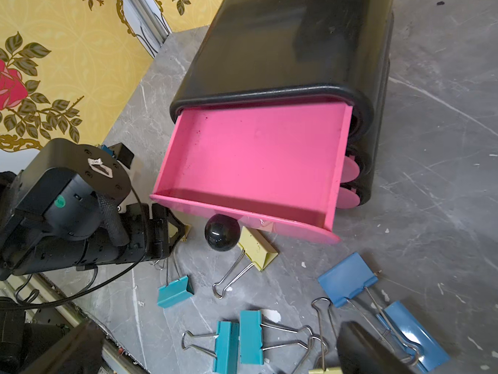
Checking: how far is the blue clip seen at (343, 281) from my camera right now? Reply in plain English. Answer: Looking through the camera, the blue clip seen at (343, 281) is about 26.5 centimetres away.
What's the physical length of the blue clip seen at (343, 281)? Reply in plain English. Answer: The physical length of the blue clip seen at (343, 281) comes to roughly 5.0 centimetres.
How far back from the lens is the yellow clip seen at (259, 250)? Reply in plain English. Answer: Judging by eye, the yellow clip seen at (259, 250) is 31.6 centimetres from the camera.
